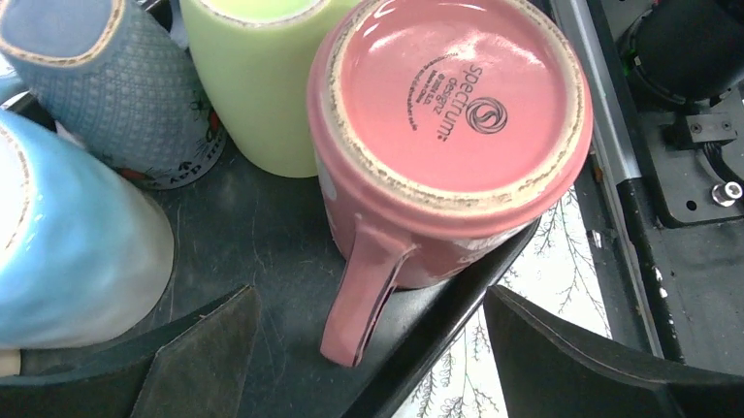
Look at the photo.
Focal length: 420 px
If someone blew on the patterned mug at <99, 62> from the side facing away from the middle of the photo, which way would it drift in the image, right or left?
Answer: right
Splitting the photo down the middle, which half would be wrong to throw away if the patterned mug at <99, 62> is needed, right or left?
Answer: left
